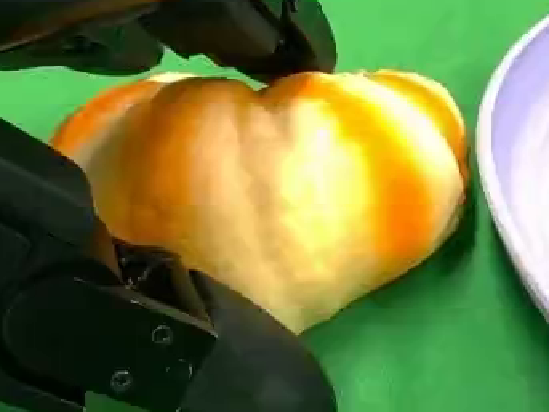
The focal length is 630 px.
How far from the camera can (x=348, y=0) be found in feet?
0.872

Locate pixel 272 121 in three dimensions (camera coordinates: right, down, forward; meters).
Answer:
(-0.001, -0.017, 0.128)

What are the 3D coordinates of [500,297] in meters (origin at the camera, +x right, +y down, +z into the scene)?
(0.050, 0.020, 0.148)

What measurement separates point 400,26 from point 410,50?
0.019 meters

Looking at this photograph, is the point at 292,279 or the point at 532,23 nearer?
the point at 292,279

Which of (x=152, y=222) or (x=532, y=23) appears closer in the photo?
(x=152, y=222)

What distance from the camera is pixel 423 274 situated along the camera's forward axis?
155mm

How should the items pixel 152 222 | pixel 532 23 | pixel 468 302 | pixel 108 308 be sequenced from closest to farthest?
pixel 108 308
pixel 152 222
pixel 468 302
pixel 532 23

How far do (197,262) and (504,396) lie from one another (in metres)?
0.066

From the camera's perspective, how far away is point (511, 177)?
0.155 meters

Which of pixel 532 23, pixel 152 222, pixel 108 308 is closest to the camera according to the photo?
pixel 108 308

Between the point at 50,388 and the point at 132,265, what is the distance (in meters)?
0.023

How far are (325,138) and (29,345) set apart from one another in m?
0.071

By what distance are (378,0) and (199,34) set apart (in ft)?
0.521

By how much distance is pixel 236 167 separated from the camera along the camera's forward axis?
124 millimetres

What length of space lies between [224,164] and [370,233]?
0.033 m

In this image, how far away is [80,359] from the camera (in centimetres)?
8.4

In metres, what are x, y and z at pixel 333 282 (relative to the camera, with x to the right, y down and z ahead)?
(0.012, 0.015, 0.132)

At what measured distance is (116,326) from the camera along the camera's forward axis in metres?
0.084

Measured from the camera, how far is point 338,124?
129mm

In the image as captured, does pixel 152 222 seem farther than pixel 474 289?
No

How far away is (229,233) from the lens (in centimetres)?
12.3

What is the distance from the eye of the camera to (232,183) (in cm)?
12.3
